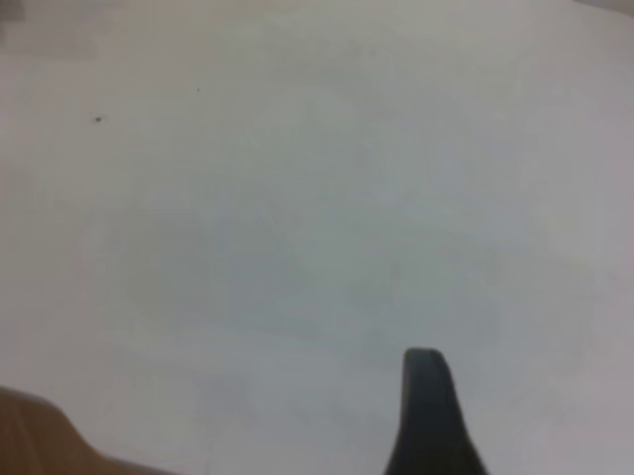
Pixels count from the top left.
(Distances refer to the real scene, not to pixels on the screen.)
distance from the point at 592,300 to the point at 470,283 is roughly 4 inches
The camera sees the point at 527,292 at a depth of 19 inches.
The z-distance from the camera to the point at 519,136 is 22 inches.
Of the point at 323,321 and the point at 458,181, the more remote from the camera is the point at 458,181.
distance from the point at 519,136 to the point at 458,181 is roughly 3 inches
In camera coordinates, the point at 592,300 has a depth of 19 inches.
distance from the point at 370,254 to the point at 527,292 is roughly 5 inches
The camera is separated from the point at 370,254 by 19 inches.
